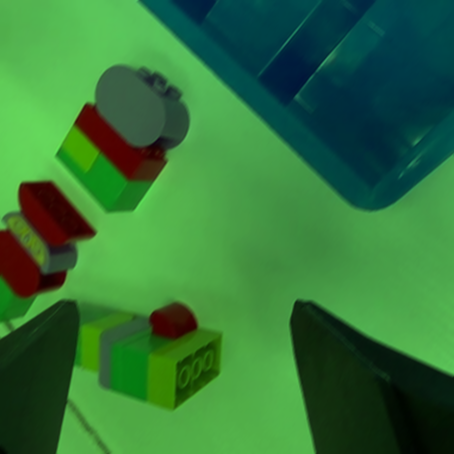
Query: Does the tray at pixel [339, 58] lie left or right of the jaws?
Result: Right, as far as I can tell.
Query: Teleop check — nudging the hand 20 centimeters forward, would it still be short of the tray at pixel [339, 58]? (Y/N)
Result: N
